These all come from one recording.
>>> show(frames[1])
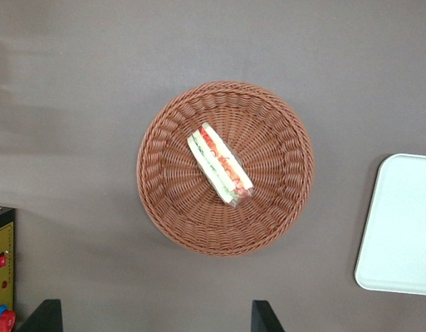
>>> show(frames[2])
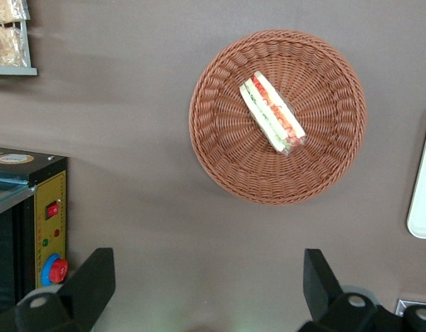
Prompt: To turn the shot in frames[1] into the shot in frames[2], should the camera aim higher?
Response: no

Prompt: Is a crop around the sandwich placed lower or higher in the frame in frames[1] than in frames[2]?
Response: lower

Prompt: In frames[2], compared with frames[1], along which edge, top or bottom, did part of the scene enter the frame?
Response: bottom

